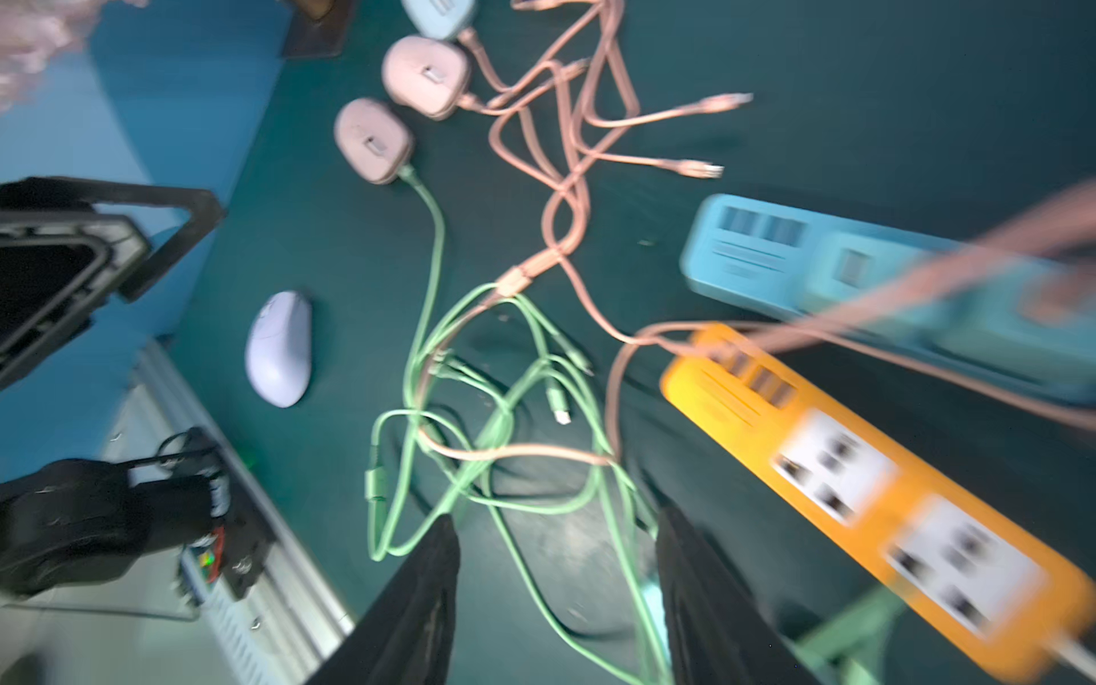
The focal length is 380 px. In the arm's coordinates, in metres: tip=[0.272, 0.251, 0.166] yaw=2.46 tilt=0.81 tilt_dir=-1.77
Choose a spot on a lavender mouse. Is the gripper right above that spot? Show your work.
Lavender mouse: at (278, 346)
Spot straight below the gripper: (664, 471)
Error right in the image: about -0.361 m
Error up in the image: about 0.092 m
Image right, in the arm's axes = (cos(yaw), sin(yaw)) = (cos(2.46), sin(2.46)) = (-0.777, 0.630)
Image up, in the arm's axes = (-sin(yaw), cos(yaw)) = (-0.630, -0.777)
Move = error right * image right + error up * image up = -0.361 * (-0.777, 0.630) + 0.092 * (-0.630, -0.777) = (0.223, -0.299) m
New position = tip + move = (0.272, 0.251) + (0.223, -0.299) = (0.495, -0.048) m
Length of the move = sqrt(0.223^2 + (-0.299)^2) = 0.373 m
Lined up (within 0.02 m)? 0.373 >= 0.02, so no
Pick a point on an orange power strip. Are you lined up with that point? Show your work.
Orange power strip: at (861, 493)
Spot straight below the gripper: (664, 471)
Error right in the image: about 0.089 m
Error up in the image: about -0.001 m
Image right, in the arm's axes = (cos(yaw), sin(yaw)) = (cos(2.46), sin(2.46)) = (-0.777, 0.630)
Image up, in the arm's axes = (-sin(yaw), cos(yaw)) = (-0.630, -0.777)
Move = error right * image right + error up * image up = 0.089 * (-0.777, 0.630) + (-0.001) * (-0.630, -0.777) = (-0.069, 0.057) m
New position = tip + move = (0.272, 0.251) + (-0.069, 0.057) = (0.203, 0.308) m
Length of the move = sqrt((-0.069)^2 + 0.057^2) = 0.089 m
Lined up (within 0.02 m)? 0.089 >= 0.02, so no
